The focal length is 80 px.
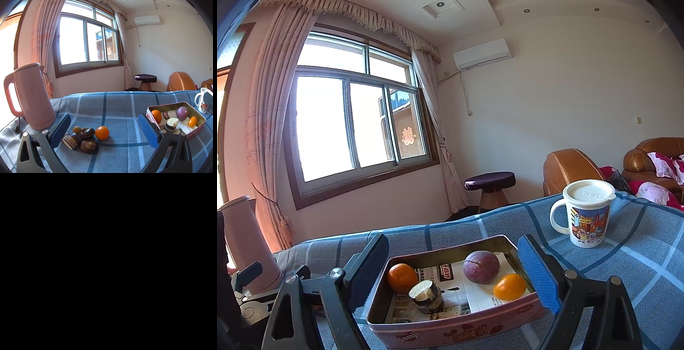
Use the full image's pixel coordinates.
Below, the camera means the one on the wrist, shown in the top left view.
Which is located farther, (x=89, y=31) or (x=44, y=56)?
(x=89, y=31)

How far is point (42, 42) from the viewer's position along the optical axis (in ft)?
1.879

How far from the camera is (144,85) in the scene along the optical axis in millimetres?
1821

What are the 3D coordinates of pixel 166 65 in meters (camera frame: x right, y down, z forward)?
(1.730, -0.706, 1.707)

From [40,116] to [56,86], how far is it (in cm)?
82.7

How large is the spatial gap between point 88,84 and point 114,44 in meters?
1.436

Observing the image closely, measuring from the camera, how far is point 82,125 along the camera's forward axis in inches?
9.59

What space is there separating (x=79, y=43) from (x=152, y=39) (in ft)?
6.509

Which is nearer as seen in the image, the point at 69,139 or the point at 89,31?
the point at 69,139

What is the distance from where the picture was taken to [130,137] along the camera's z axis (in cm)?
17.9

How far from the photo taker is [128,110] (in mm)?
275

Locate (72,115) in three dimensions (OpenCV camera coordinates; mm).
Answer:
(-117, 91, 281)

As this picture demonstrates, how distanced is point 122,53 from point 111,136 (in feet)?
7.510

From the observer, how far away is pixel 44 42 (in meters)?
0.582

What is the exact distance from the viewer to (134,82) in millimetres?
2409

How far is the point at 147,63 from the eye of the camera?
2.047 metres

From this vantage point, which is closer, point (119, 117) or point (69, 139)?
point (69, 139)
